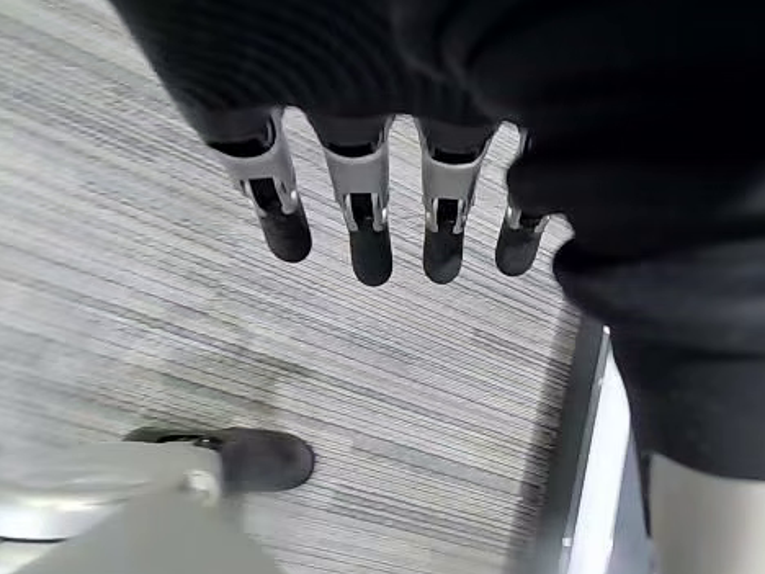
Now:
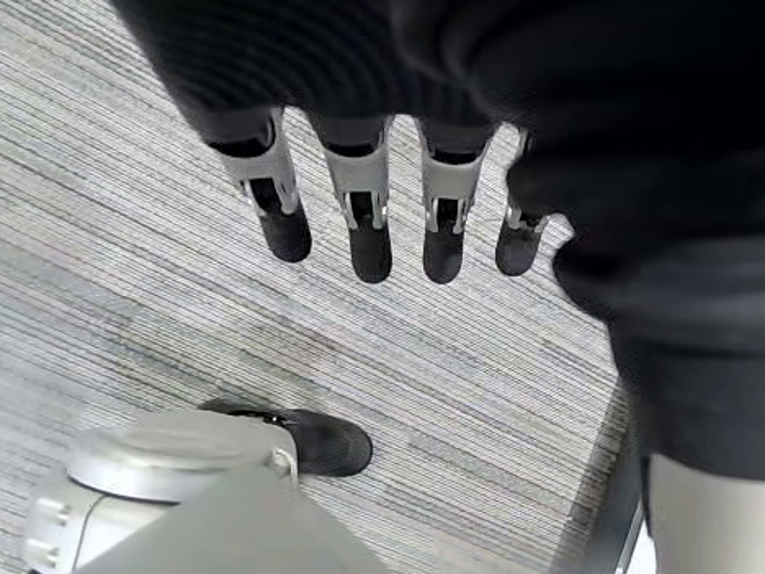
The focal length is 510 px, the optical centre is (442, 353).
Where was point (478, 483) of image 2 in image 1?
[427, 476]
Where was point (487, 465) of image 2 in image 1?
[434, 457]
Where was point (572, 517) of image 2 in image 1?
[522, 496]
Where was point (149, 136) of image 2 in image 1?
[37, 163]
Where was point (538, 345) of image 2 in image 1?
[466, 334]
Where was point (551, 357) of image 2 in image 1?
[481, 344]
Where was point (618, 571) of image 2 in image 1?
[565, 540]
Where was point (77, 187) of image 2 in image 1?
out of view
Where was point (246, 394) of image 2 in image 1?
[174, 419]
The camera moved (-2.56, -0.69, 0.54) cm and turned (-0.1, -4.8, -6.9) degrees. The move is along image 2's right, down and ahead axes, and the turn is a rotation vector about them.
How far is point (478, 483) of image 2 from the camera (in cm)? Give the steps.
Match in image 1: (427, 476)
Lens distortion: small
With the camera's turn undone = (427, 476) rotated by (0.1, 4.8, 6.9) degrees = (455, 475)
Parallax in x = 455 - 478 = -23 px
Pixels from centre = 455 - 442 = 13 px
Depth = (focal length * move right - pixels from centre * move ahead) / parallax = (510 * (-2.56) - 13 * 0.54) / (-23) = (-1305.6 - 7.02) / (-23) = -1312.62 / (-23) = 57.1 cm
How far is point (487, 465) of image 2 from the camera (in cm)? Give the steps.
Match in image 1: (434, 457)
Lens distortion: small
With the camera's turn undone = (434, 457) rotated by (0.1, 4.8, 6.9) degrees = (464, 457)
Parallax in x = 464 - 487 = -23 px
Pixels from centre = 464 - 442 = 22 px
Depth = (focal length * move right - pixels from centre * move ahead) / parallax = (510 * (-2.56) - 22 * 0.54) / (-23) = (-1305.6 - 11.88) / (-23) = -1317.48 / (-23) = 57.3 cm
